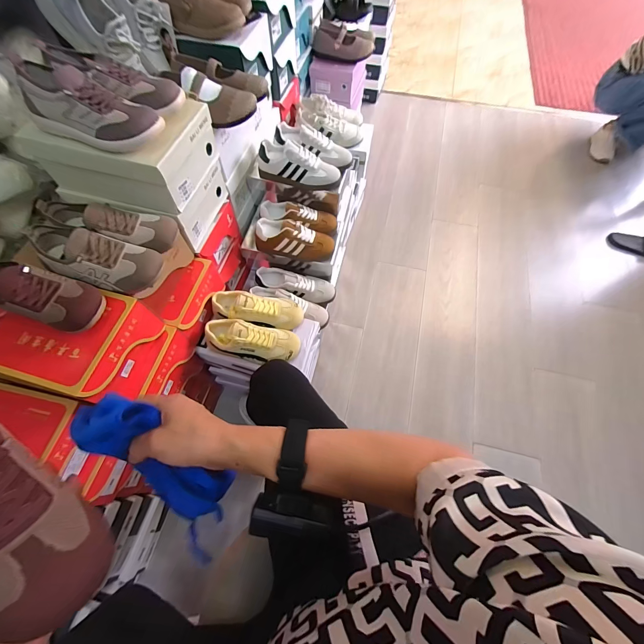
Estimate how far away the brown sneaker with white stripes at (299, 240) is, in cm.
84.6
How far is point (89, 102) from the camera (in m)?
0.476
